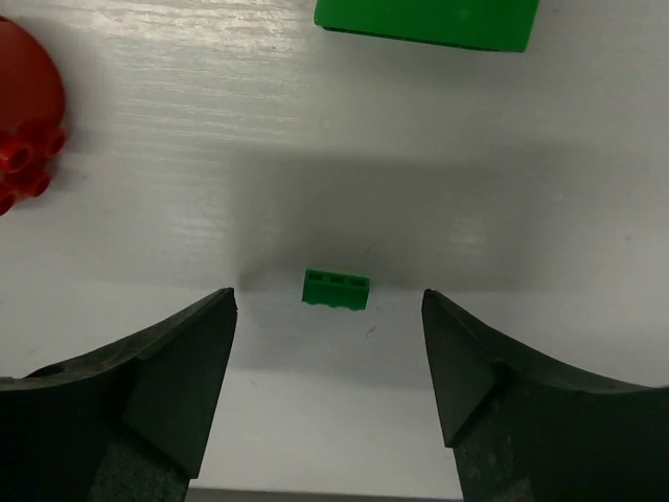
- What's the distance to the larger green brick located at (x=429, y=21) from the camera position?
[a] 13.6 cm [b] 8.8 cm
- b
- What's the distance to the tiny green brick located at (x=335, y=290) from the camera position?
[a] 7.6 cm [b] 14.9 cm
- b
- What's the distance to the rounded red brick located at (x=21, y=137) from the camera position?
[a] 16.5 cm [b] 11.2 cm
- b
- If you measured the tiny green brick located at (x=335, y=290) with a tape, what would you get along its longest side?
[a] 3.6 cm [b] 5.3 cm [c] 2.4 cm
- c
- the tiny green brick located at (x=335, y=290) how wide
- 1.2 cm
